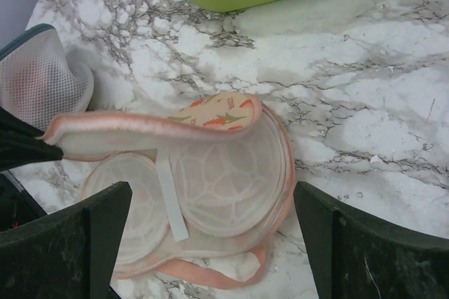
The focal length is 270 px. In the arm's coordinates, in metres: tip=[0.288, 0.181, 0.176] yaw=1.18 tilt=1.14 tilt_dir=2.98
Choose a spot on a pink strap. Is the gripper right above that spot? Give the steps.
Pink strap: at (201, 276)
Where the gripper would land: (275, 197)
Offset right in the picture ≈ -0.103 m
Offset up in the picture ≈ -0.088 m
Picture right, in the arm's axes = (cos(yaw), sin(yaw)) = (cos(1.18), sin(1.18)) = (0.381, 0.925)
Picture up, in the arm's axes = (-sin(yaw), cos(yaw)) = (-0.925, 0.381)
Move = offset right × picture right + offset up × picture up = -0.103 × (0.381, 0.925) + (-0.088) × (-0.925, 0.381) = (0.042, -0.129) m
Goal = tip + move = (0.288, 0.181) + (0.042, -0.129) = (0.330, 0.052) m
Distance to move = √(0.042² + (-0.129)²) = 0.136 m
Lined up (within 0.02 m)? 0.136 ≥ 0.02, so no
